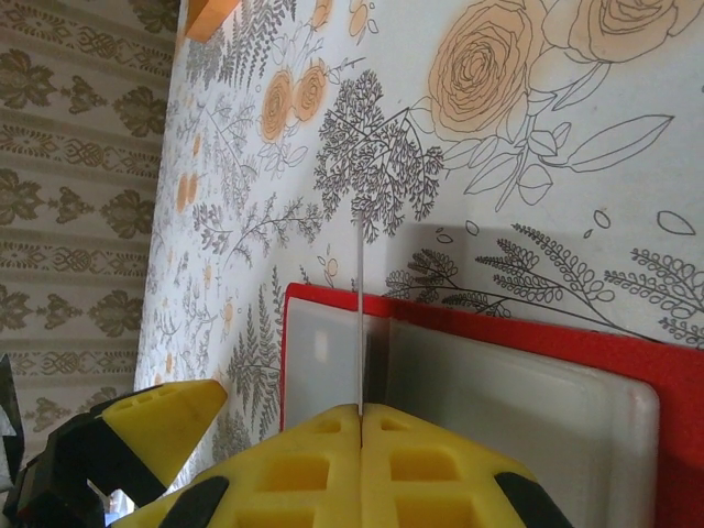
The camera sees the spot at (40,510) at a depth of 173 mm.
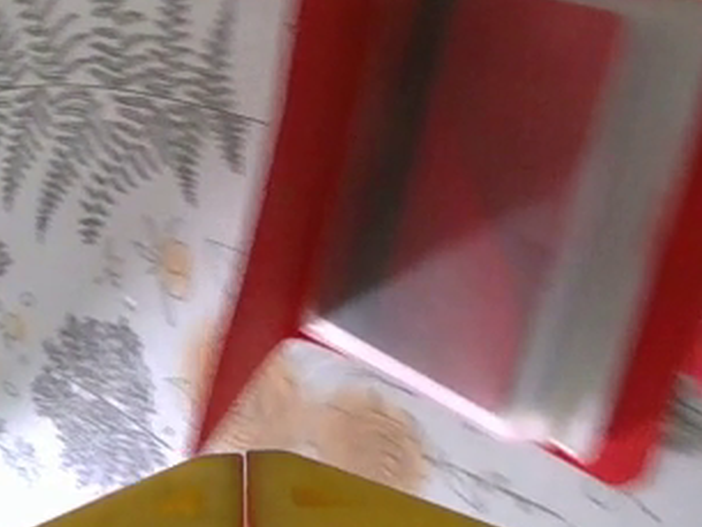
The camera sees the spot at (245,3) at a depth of 232 mm.
